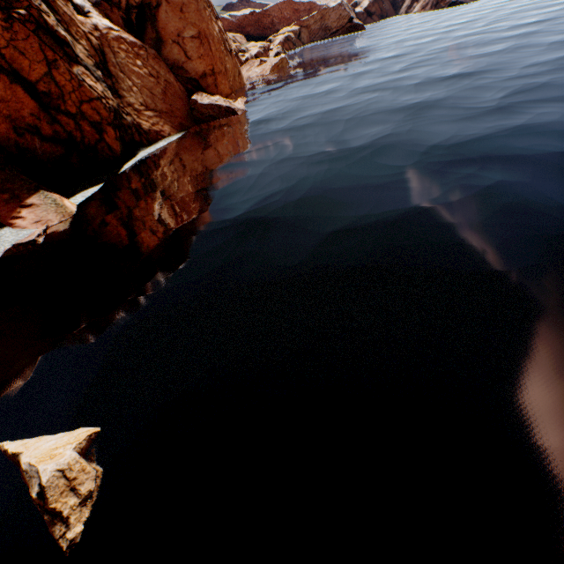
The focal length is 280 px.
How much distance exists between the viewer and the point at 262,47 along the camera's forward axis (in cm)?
7662

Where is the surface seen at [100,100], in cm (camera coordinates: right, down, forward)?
(-1600, -1600, 2492)

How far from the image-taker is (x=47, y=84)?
22.5m

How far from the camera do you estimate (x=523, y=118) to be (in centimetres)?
1698

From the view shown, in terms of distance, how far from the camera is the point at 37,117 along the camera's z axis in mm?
22719

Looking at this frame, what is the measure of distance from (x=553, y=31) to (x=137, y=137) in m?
49.2

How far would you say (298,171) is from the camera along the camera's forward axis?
1780 centimetres

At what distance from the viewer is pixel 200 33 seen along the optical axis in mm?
36625

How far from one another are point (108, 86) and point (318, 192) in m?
26.7

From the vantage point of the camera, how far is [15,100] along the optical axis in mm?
21625

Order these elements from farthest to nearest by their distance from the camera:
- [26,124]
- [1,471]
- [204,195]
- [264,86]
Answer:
[264,86], [26,124], [204,195], [1,471]

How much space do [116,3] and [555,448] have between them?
48002 mm

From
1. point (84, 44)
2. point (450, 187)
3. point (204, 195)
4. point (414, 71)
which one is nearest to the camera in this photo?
point (450, 187)

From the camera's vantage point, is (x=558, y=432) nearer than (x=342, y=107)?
Yes

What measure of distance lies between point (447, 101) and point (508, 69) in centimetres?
953

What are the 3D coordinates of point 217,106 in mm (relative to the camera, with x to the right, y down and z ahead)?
(-7522, -20418, 32750)

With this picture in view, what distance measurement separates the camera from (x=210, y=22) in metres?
37.6

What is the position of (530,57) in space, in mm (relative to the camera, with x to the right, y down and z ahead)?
(23532, -21275, 26750)

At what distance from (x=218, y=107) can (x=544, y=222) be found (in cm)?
3362

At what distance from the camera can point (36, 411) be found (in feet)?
27.9

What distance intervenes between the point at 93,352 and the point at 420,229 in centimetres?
1297

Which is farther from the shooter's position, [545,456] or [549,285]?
[549,285]

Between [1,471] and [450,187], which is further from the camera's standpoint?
[450,187]
